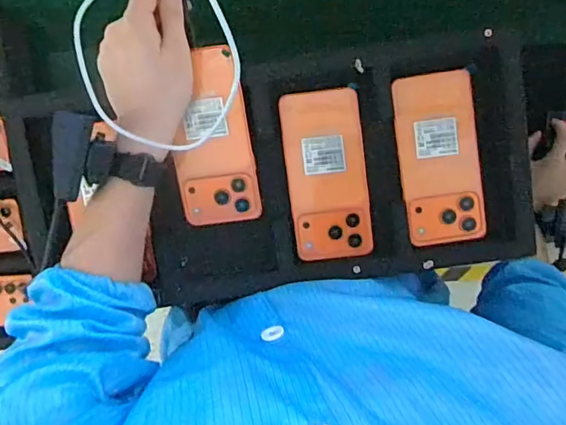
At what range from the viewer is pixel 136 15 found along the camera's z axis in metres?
0.40

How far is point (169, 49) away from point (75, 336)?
9.50 inches

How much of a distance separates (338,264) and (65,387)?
24.9 cm

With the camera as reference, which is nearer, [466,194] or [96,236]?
[96,236]

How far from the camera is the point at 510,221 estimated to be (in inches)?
17.42

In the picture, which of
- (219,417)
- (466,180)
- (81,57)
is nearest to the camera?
(219,417)

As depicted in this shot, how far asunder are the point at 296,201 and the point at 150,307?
0.17m

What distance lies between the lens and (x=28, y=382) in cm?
35.2

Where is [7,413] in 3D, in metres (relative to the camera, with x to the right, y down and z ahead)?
(-0.181, 0.132, 0.331)

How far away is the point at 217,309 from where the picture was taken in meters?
0.47

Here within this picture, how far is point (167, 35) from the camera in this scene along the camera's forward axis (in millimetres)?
411

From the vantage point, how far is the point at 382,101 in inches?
17.70

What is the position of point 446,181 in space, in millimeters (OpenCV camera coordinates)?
(157, -30, 452)

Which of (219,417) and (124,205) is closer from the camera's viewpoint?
(219,417)

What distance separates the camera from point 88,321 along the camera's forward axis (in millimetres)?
389

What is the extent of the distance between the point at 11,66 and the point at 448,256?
62.2cm

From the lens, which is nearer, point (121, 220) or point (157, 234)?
point (121, 220)

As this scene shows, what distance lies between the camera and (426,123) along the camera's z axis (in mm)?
446

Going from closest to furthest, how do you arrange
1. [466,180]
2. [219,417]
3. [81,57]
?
[219,417]
[81,57]
[466,180]

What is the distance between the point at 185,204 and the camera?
478 millimetres

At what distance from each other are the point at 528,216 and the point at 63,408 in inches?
16.44

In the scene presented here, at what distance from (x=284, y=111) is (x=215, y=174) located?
8.9 centimetres

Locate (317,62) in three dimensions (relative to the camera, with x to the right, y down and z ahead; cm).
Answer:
(3.3, -14.2, 45.3)
